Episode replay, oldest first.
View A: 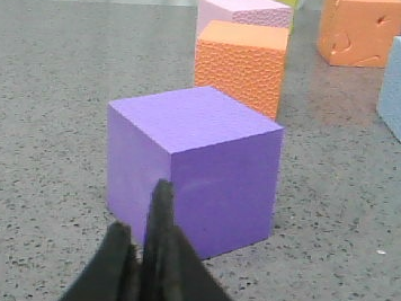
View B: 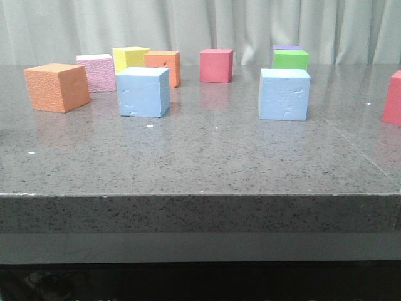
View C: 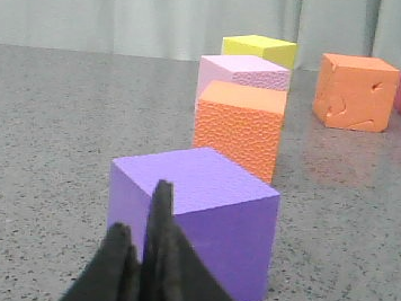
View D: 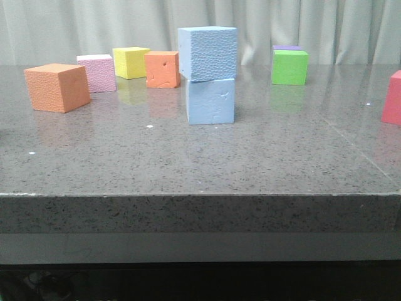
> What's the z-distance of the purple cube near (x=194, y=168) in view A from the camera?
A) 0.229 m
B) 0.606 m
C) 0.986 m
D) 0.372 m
A
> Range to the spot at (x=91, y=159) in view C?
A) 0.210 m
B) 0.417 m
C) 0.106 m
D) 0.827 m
B
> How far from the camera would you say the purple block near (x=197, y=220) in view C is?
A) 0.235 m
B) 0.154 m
A
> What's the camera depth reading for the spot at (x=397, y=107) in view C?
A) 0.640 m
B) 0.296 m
A
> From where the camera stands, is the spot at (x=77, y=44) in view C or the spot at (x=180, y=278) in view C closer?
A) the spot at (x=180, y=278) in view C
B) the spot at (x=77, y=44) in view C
A
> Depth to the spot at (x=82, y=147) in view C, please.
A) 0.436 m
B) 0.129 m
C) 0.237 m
A
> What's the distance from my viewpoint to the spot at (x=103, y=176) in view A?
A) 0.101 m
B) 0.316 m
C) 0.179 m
B
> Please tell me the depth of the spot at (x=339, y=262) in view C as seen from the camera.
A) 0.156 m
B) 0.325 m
B
